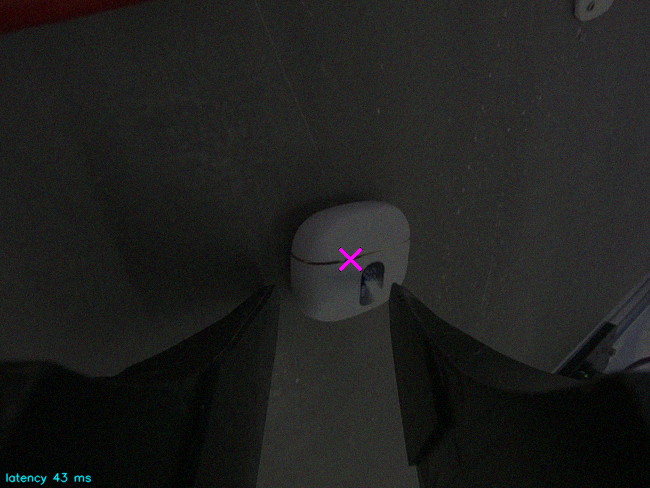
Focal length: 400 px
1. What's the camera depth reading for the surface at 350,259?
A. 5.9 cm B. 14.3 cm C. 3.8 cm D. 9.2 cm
B.
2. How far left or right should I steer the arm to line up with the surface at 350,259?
0.6 cm to the right
